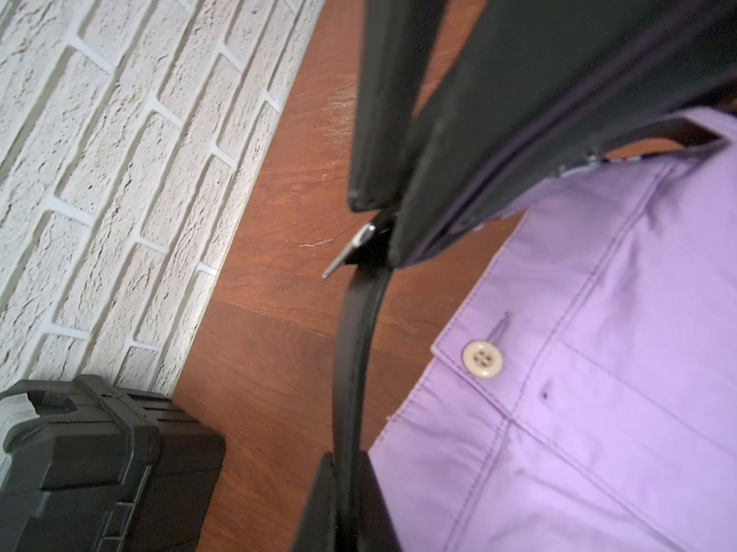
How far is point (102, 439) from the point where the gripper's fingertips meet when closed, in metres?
0.287

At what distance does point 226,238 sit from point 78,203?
0.201 m

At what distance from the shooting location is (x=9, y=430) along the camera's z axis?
0.241m

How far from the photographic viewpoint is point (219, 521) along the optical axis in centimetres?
32.8

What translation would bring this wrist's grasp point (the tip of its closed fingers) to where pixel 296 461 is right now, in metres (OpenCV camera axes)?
(-0.067, 0.123, 0.212)

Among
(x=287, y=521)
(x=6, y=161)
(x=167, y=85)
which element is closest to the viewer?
(x=287, y=521)

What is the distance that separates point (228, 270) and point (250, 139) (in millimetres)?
230

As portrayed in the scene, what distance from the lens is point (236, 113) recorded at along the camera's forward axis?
0.518 m

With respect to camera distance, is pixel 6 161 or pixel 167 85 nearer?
pixel 6 161

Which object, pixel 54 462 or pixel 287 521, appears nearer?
pixel 54 462

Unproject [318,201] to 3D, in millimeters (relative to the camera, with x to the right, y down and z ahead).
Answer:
(-70, -95, 422)

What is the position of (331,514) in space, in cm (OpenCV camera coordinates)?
(-0.8, 4.9, 6.7)

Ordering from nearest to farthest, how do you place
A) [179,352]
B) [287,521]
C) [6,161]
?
1. [287,521]
2. [6,161]
3. [179,352]

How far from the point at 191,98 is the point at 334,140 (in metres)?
0.230

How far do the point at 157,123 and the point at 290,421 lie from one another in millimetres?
423

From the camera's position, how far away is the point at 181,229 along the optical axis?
0.468m

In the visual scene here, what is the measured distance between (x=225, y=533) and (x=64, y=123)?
18.89 inches

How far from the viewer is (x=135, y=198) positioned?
41.3 centimetres

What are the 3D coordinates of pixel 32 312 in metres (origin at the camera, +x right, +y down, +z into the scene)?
(-0.400, 0.040, 0.340)

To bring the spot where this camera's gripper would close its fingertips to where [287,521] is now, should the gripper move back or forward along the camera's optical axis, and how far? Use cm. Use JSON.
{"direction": "forward", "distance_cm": 19.6}

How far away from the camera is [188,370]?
446 mm

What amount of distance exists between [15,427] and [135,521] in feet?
0.413

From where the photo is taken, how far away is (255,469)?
327mm

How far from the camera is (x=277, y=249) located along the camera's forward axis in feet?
1.422

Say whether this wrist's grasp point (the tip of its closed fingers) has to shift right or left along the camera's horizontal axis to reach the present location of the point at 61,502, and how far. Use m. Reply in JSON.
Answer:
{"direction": "left", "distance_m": 0.231}

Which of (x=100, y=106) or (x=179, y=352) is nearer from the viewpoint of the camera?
(x=100, y=106)

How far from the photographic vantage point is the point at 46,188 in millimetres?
340
